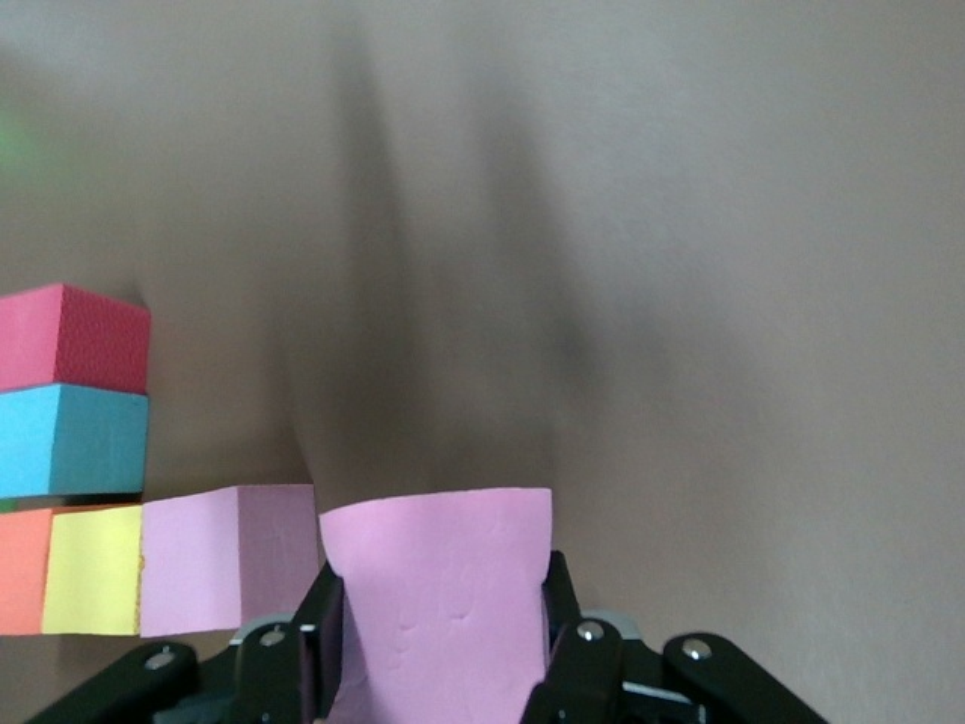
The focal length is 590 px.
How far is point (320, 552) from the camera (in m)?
0.315
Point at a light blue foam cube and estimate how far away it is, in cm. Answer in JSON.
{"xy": [71, 441], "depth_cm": 32.6}
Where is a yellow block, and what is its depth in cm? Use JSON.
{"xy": [95, 546], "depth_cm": 28.5}
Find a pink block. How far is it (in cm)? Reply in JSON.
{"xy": [65, 332], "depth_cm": 33.5}
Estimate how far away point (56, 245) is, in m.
0.447
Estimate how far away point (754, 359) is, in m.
0.259
